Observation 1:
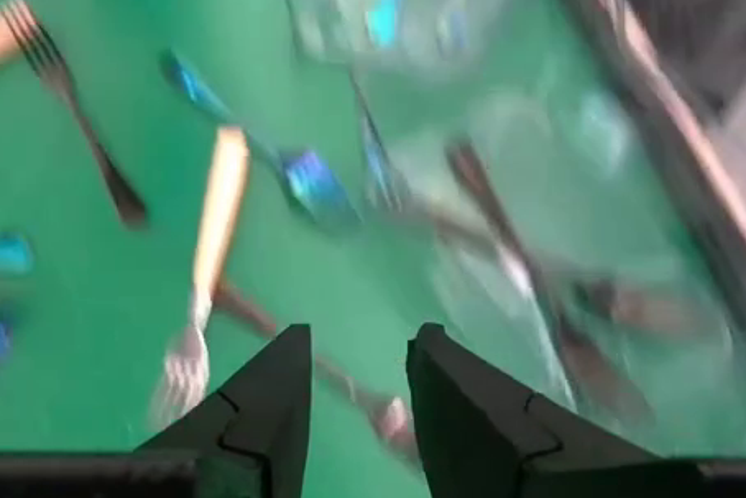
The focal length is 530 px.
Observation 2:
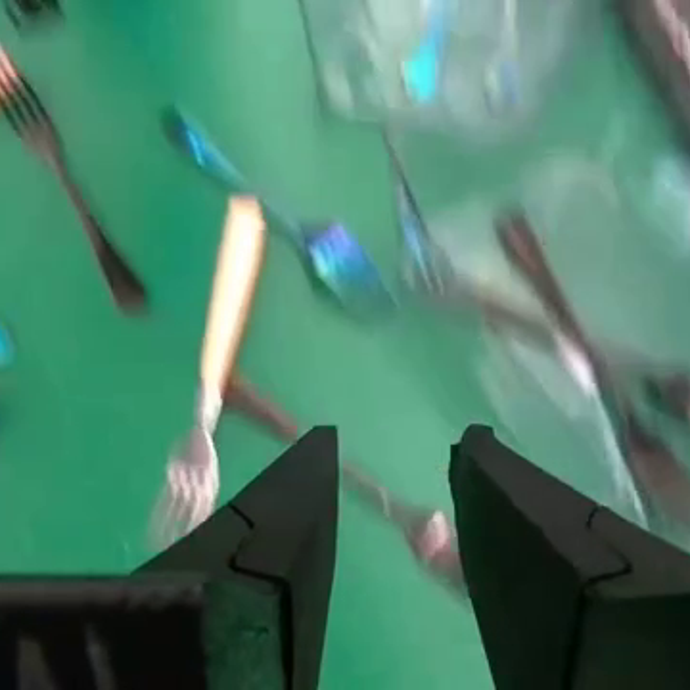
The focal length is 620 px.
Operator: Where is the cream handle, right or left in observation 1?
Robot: Left.
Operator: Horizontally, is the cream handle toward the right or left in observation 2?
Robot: Left.
